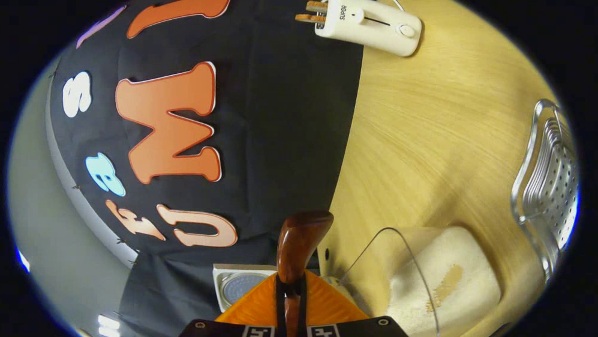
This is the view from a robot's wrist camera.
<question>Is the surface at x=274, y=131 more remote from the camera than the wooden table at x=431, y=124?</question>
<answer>Yes.</answer>
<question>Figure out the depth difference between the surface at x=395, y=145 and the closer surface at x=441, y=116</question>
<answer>It's 130 millimetres farther away.</answer>
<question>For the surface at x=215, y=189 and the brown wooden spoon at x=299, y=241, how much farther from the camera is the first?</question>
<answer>That's about 468 millimetres.</answer>
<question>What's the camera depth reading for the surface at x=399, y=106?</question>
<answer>The surface at x=399, y=106 sits about 322 millimetres away.</answer>
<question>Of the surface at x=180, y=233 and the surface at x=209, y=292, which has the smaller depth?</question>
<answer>It looks like the surface at x=180, y=233 is nearer.</answer>
